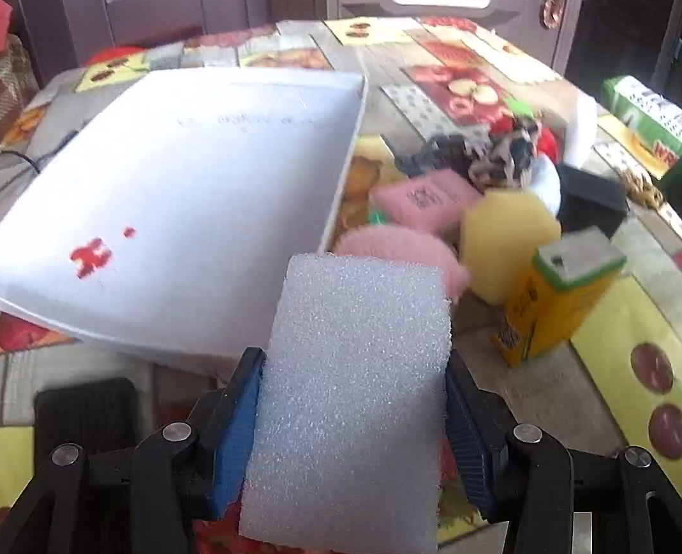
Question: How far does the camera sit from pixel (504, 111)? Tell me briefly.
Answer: The depth of pixel (504, 111) is 39.8 cm.

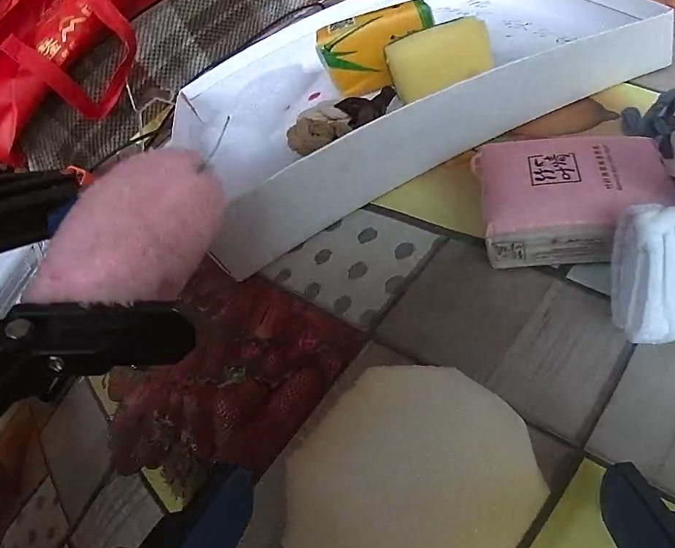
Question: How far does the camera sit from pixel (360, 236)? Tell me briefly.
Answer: The depth of pixel (360, 236) is 20.3 cm.

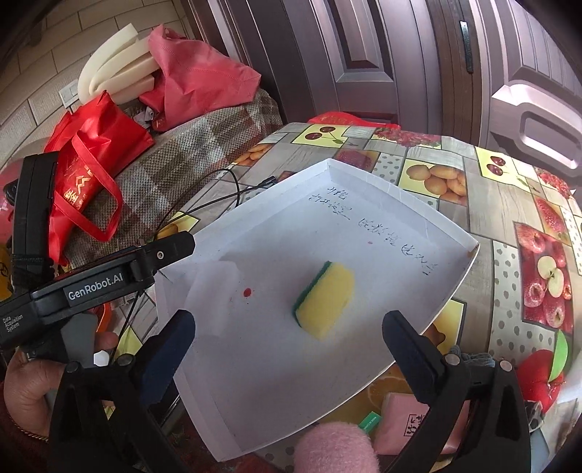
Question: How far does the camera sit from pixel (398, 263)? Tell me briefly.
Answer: The depth of pixel (398, 263) is 22.2 cm.

